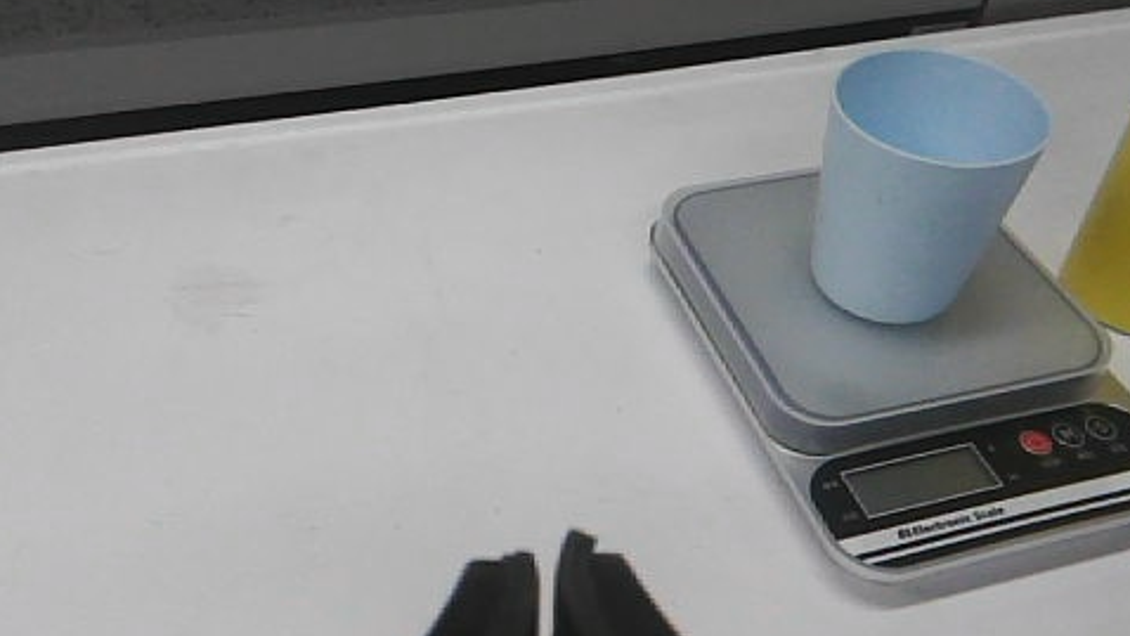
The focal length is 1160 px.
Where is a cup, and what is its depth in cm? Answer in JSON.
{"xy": [937, 133], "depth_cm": 44.2}
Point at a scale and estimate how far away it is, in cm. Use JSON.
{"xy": [963, 438], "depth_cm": 43.0}
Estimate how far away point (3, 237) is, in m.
0.519
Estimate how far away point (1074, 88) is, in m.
0.655
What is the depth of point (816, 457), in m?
0.423
